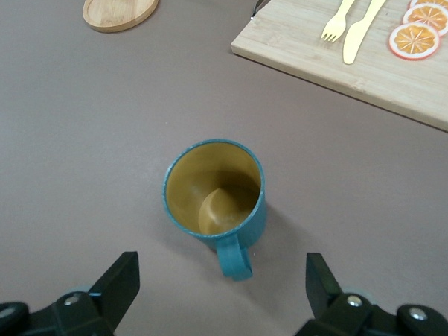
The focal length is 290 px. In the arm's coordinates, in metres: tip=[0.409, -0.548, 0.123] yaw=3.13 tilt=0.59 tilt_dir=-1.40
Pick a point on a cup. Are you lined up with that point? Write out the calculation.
Cup: at (216, 197)
Spot straight below the gripper: (247, 287)
Gap right in the image ≈ -0.031 m
Gap up in the image ≈ 0.094 m
Image right, in the arm's axes = (cos(yaw), sin(yaw)) = (cos(3.13), sin(3.13)) = (-1.000, 0.012)
Image up, in the arm's axes = (-sin(yaw), cos(yaw)) = (-0.012, -1.000)
Move = gap right · image right + gap up · image up = -0.031 · (-1.000, 0.012) + 0.094 · (-0.012, -1.000) = (0.030, -0.094) m
Goal = tip + move = (0.409, -0.548) + (0.030, -0.094) = (0.439, -0.642) m
Length of the move = √(0.030² + (-0.094)²) = 0.099 m
Lined up (within 0.02 m)? 0.099 ≥ 0.02, so no
